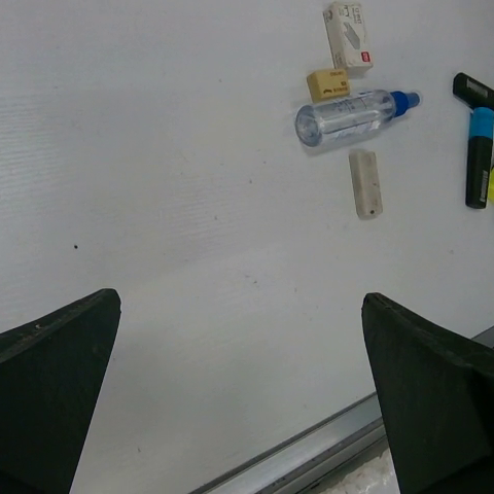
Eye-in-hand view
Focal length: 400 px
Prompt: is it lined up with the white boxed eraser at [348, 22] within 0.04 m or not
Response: no

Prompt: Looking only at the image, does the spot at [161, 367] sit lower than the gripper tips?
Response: Yes.

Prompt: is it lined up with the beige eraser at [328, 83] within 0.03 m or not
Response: no

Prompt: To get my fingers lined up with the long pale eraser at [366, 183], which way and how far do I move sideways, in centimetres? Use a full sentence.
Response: The side offset from the fingertips to the long pale eraser at [366, 183] works out to 10.0 cm right.

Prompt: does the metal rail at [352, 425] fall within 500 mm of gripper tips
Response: yes

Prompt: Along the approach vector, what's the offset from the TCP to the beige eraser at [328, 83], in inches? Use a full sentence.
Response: Counting only the direction the gripper points, the beige eraser at [328, 83] is ahead of the jaw tips by 8.9 in.

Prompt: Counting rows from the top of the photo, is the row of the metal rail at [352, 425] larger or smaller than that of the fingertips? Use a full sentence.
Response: The row number is larger for the metal rail at [352, 425].

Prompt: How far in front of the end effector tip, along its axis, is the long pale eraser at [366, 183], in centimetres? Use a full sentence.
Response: Looking down the gripper's axis, the fingertips are behind the long pale eraser at [366, 183] by 17.7 cm.

